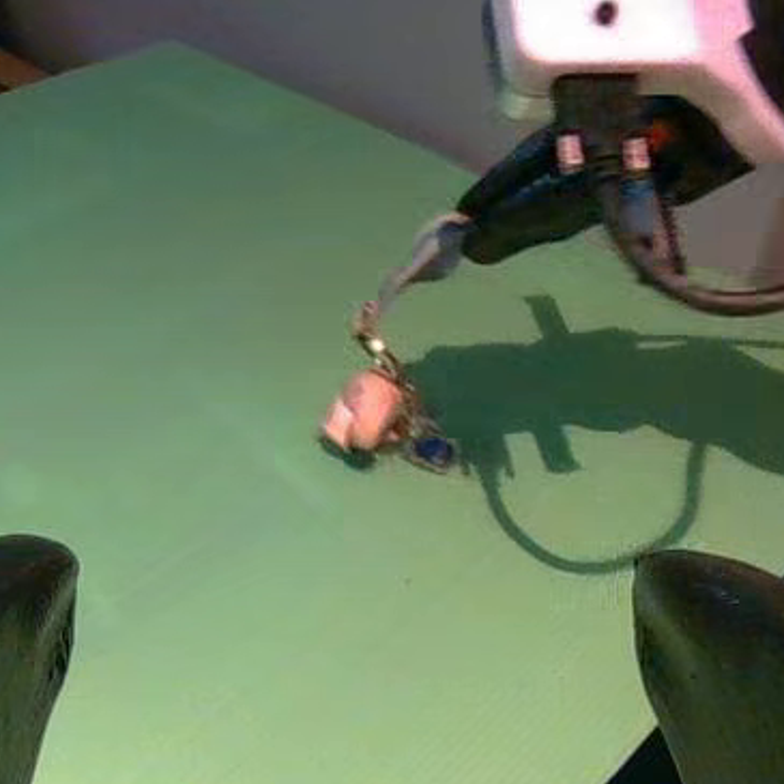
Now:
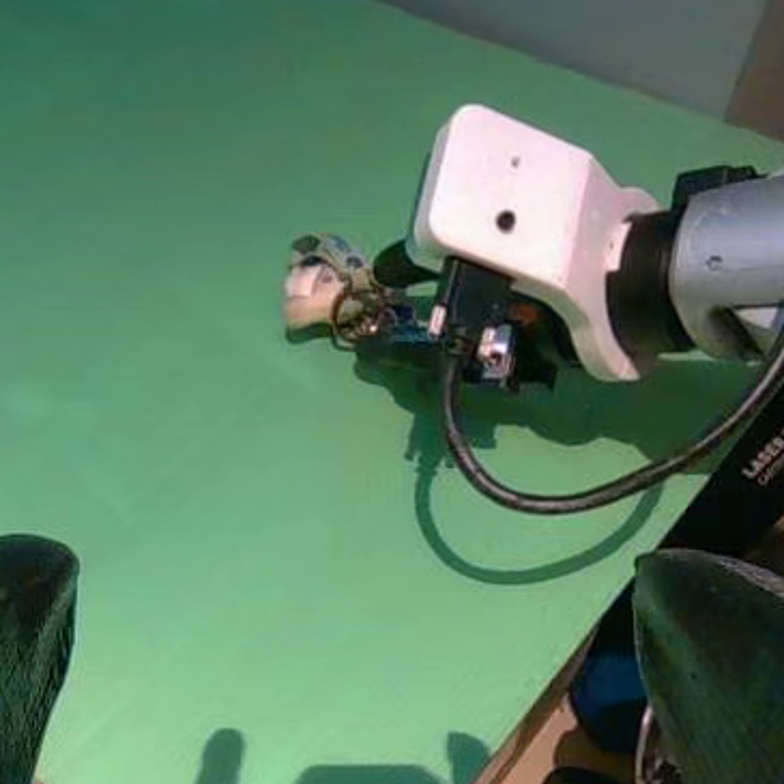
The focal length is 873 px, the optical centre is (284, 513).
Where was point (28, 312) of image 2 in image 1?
[36, 395]
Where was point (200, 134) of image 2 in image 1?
[231, 243]
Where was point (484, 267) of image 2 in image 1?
moved
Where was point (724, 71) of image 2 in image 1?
[752, 235]
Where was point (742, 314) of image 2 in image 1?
moved
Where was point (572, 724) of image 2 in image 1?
out of view
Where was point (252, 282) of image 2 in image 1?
[267, 388]
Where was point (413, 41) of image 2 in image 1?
[448, 180]
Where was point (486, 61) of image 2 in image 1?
hidden
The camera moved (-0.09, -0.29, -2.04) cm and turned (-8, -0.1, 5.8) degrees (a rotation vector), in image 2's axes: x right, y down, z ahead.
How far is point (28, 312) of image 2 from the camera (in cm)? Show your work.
In image 1: (36, 395)
Lens distortion: small
Corrected for the turn = (36, 395) rotated by (8, 0.1, -5.8) degrees = (14, 295)
Disparity in y = 295 - 312 = -17 px
Pixels from centre = 295 - 513 = -218 px
Depth = (focal length · move down - pixels from centre · move ahead) / disparity = (873 · (-0.29) - (-218) · (-2.04)) / (-17) = (-253.17 - 444.72) / (-17) = -697.89 / (-17) = 41.1 cm
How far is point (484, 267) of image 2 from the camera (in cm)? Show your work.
In image 1: it moved, so can't triangulate
Depth ≈ 26.5 cm
